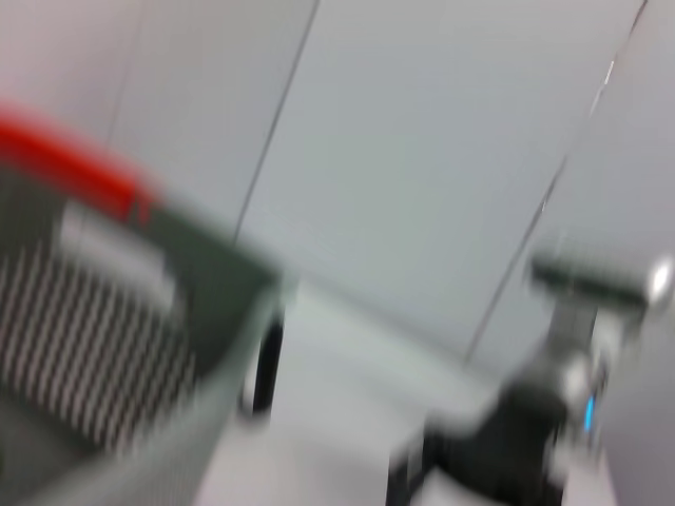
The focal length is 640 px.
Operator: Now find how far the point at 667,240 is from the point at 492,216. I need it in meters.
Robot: 0.221 m
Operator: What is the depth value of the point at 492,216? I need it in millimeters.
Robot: It's roughly 884 mm from the lens.
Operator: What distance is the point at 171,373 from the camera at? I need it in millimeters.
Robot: The camera is 423 mm from the point at 171,373.
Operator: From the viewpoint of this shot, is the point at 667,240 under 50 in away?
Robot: yes
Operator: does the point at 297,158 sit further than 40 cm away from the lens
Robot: yes
